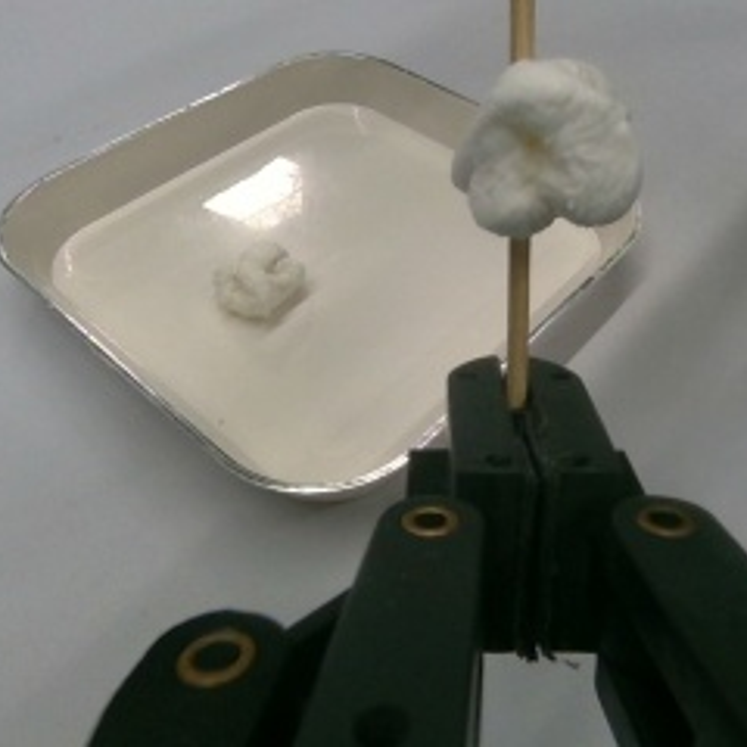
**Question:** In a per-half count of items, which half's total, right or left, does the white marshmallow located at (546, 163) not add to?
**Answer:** left

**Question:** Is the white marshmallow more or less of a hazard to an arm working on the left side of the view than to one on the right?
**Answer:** less

